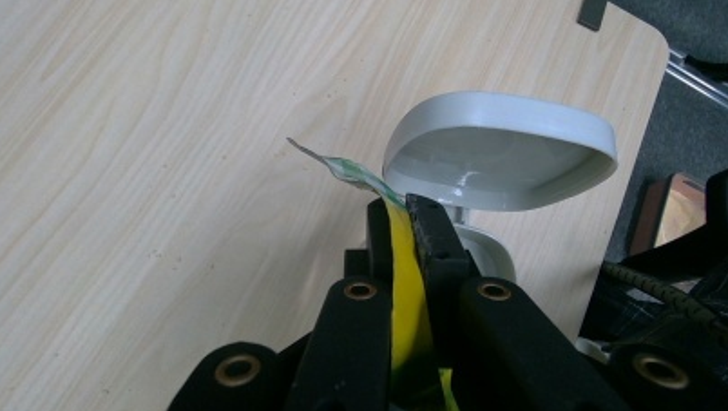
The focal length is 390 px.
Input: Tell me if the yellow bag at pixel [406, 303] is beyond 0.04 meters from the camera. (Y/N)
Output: Y
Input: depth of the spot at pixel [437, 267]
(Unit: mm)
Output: Roughly 80 millimeters.
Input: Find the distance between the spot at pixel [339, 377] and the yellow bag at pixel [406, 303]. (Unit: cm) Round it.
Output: About 3 centimeters.
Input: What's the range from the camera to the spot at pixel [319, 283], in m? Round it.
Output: 0.27 meters or so.
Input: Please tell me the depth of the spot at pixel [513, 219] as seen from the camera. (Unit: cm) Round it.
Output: Estimated at 30 centimeters.
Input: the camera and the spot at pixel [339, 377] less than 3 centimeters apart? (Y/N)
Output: N
